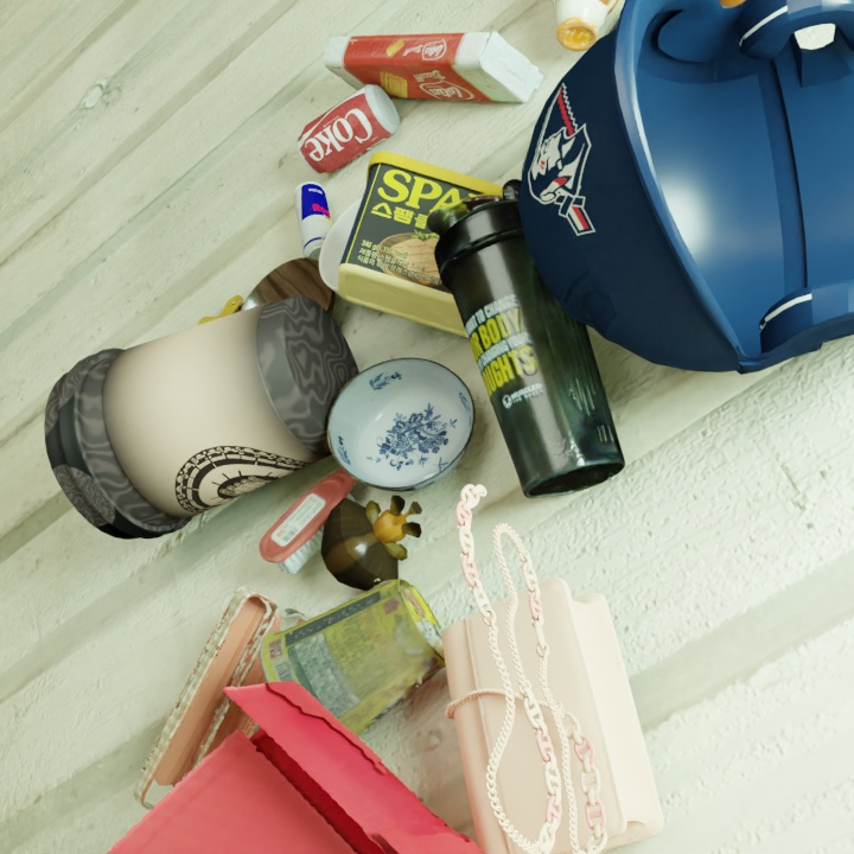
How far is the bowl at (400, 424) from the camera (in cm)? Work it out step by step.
Edge pixels: (326, 424), (474, 424)
Physical span parallel to the image plane: about 11.4 cm
Apparent span = 474 - 326 = 148 px
Focal length: about 1090 px
Depth = focal length * physical span / apparent span = 1090 * 11.4 / 148 = 84.0 cm
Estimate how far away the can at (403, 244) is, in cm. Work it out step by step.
Edge pixels: (319, 264), (456, 305)
Physical span parallel to the image plane: about 11.5 cm
Apparent span = sqrt((456 - 319)^2 + (305 - 264)^2) = 143 px
Depth = focal length * physical span / apparent span = 1090 * 11.5 / 143 = 87.7 cm
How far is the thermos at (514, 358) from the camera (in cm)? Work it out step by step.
Edge pixels: (472, 199), (584, 489)
Physical span parallel to the image plane: about 21.8 cm
Apparent span = sqrt((584 - 472)^2 + (489 - 199)^2) = 311 px
Depth = focal length * physical span / apparent span = 1090 * 21.8 / 311 = 76.4 cm
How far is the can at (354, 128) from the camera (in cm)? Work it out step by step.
Edge pixels: (303, 158), (392, 100)
Physical span parallel to the image plane: about 10.6 cm
Apparent span = sqrt((392 - 303)^2 + (158 - 100)^2) = 106 px
Depth = focal length * physical span / apparent span = 1090 * 10.6 / 106 = 109.0 cm
